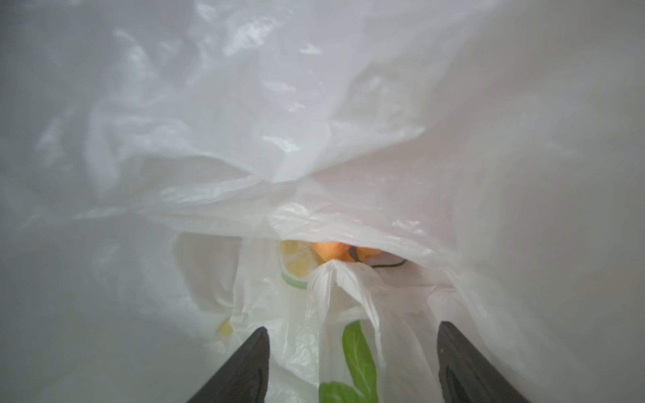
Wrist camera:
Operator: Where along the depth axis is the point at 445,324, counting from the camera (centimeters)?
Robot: Estimated at 9.0 cm.
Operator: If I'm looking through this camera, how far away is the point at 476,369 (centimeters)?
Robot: Roughly 6.8 cm from the viewpoint.
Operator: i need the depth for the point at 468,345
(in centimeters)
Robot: Approximately 7.8 cm.
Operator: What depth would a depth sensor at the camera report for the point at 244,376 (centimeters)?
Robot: Approximately 7.2 cm.
